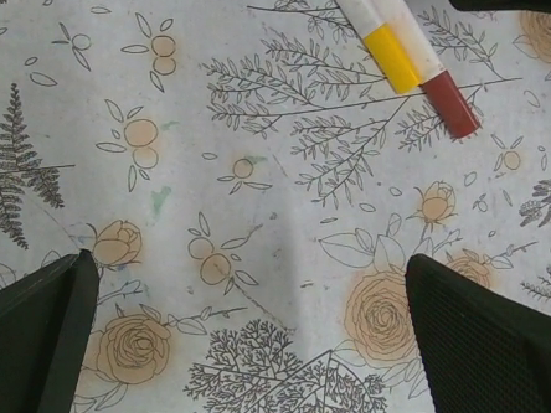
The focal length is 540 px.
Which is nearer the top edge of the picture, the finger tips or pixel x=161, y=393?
the finger tips

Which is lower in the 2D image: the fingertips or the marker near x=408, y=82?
the fingertips

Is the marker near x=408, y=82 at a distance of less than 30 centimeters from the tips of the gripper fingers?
yes

